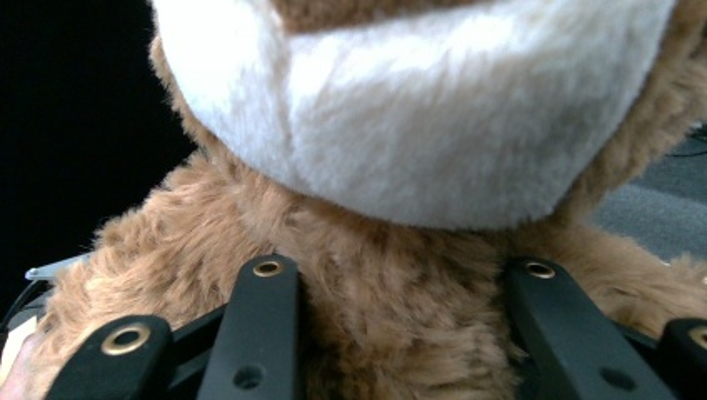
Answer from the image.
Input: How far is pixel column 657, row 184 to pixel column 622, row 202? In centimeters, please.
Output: 18.1 centimeters
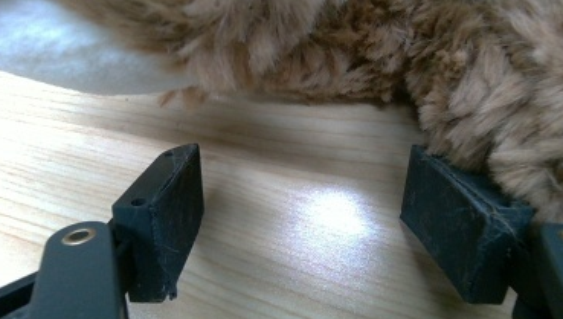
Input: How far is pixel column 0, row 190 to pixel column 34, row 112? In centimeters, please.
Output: 3.0 centimeters
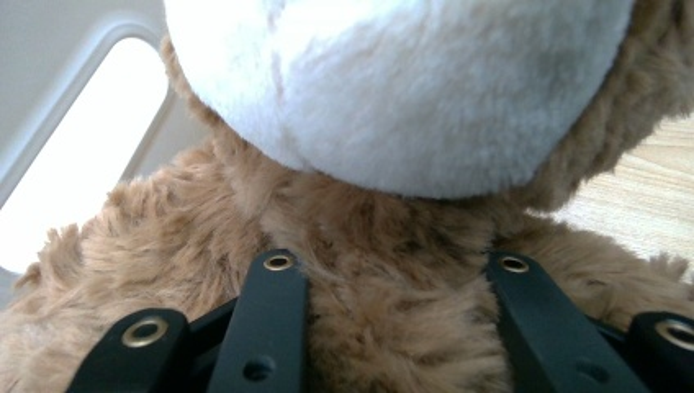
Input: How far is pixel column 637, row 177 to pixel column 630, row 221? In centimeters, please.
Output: 2.5 centimeters
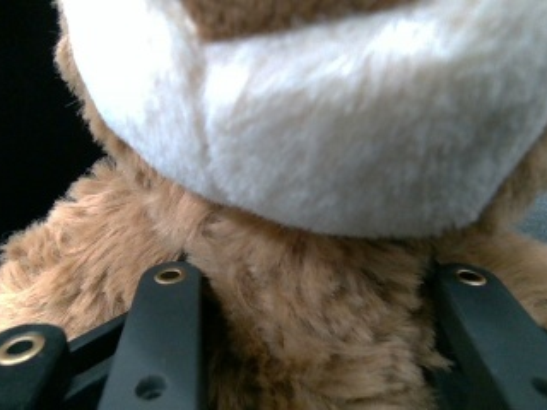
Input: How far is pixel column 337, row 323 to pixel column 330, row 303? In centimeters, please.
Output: 0.4 centimeters
